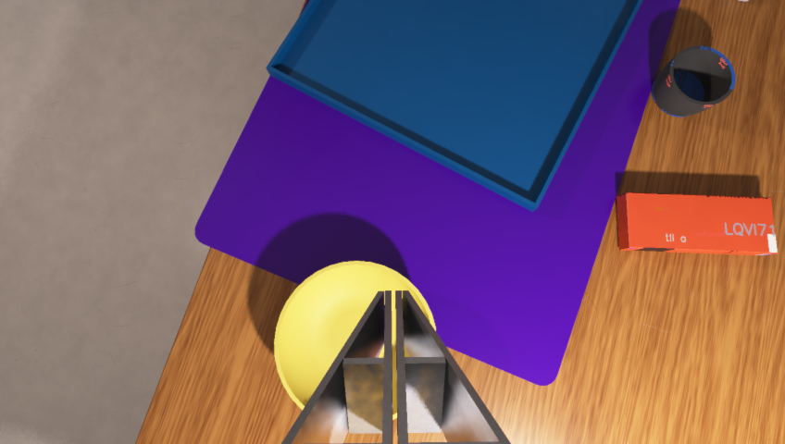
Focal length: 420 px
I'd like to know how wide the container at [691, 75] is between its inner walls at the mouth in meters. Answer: About 0.049 metres.
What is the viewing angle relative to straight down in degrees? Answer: About 10°.
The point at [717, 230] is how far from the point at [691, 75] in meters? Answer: About 0.149 metres.
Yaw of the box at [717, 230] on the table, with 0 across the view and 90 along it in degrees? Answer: About 2°.
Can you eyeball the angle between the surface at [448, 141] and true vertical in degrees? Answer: About 90°.
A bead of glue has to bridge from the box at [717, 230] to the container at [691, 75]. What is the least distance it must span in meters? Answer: About 0.074 metres.
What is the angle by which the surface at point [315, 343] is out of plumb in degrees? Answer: About 60°.
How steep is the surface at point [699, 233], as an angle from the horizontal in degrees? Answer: About 0°.
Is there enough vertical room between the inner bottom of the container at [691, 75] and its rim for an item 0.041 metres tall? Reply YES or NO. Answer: NO.
